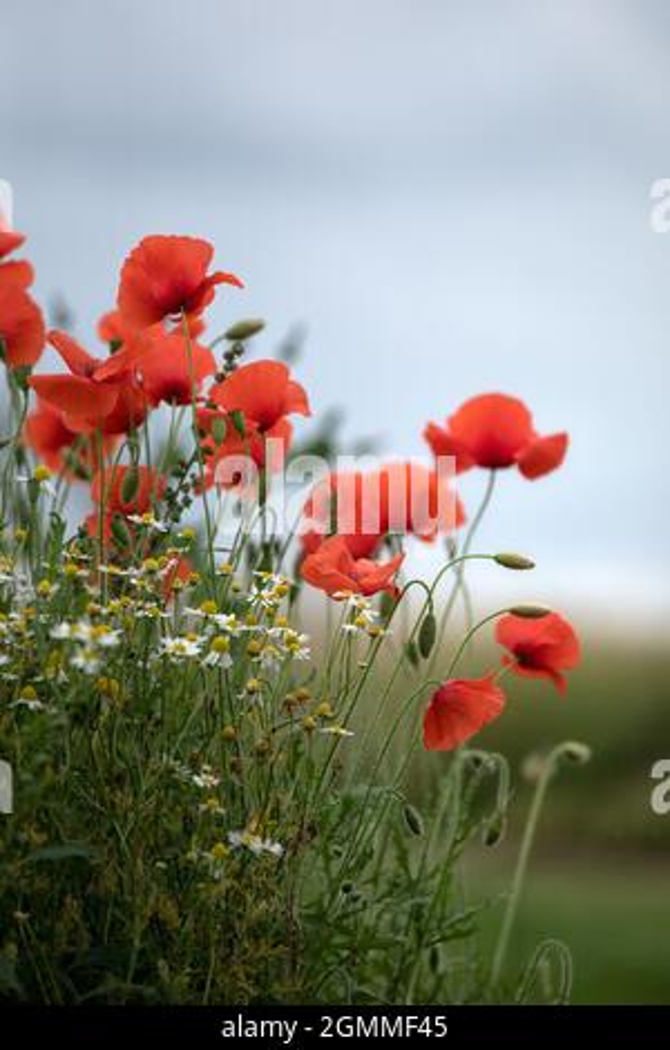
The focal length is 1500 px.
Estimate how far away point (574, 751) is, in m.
2.475
